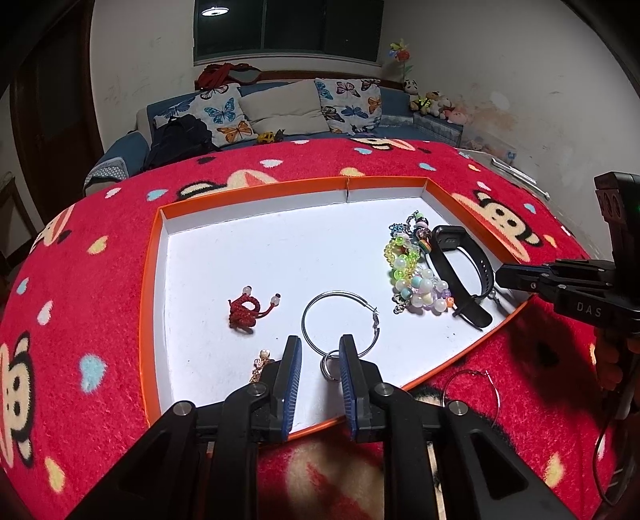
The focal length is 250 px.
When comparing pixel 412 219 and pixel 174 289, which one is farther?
pixel 412 219

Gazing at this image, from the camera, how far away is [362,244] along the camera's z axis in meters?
0.21

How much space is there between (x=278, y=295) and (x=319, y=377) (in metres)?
0.06

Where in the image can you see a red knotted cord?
(245, 311)

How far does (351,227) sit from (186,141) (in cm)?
126.1

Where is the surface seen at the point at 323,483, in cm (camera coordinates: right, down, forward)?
(0.2, 10.2, 9.1)

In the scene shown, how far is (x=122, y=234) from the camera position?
0.657 feet

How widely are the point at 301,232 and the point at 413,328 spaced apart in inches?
4.72

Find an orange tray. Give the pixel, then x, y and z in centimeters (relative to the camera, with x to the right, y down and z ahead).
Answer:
(256, 191), at (-5.7, -7.8, 20.4)

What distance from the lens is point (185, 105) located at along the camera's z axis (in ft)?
3.50

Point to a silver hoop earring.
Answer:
[340,324]

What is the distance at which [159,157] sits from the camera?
3.181 ft

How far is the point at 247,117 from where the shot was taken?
1.31 meters

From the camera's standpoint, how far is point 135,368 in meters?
0.12

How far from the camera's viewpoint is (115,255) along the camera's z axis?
18.0 cm

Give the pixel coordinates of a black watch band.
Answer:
(460, 272)

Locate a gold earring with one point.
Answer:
(260, 362)

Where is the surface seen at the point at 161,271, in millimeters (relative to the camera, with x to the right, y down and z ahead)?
(-118, -5, 155)

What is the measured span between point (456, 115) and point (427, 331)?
225.8cm

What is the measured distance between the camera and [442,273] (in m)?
0.18

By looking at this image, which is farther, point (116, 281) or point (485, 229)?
point (485, 229)

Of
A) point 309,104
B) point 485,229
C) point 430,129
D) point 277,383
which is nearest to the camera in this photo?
point 277,383

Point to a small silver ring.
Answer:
(329, 365)
